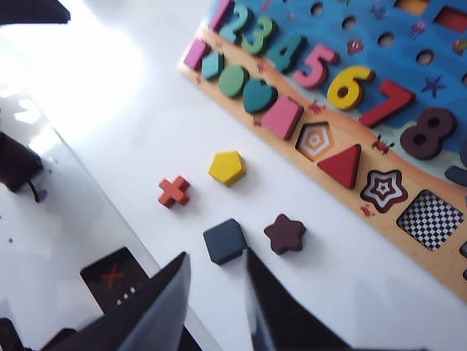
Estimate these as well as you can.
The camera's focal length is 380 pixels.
Can you tell me whether the red cross at pixel column 173, row 194 or the maroon star at pixel column 286, row 232 is closer to the camera?
the maroon star
What width must the gripper clear to close on the yellow pentagon at pixel column 228, row 169?
around 3.3 centimetres
Let me know the depth of the yellow pentagon at pixel column 228, row 169.
around 36.9 centimetres
